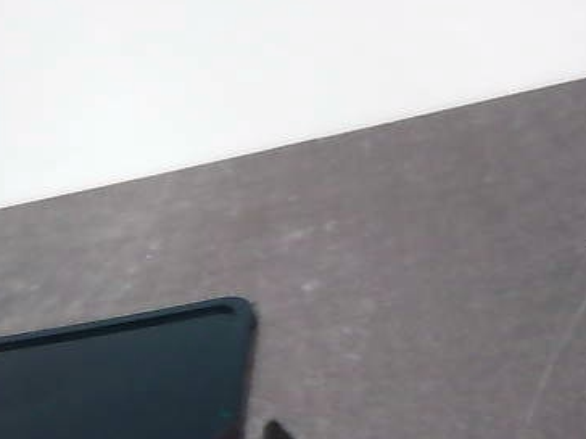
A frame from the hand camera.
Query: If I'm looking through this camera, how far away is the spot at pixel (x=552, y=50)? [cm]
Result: 70.4 cm.
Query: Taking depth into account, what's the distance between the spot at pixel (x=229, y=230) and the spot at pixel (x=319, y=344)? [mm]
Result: 194 mm.
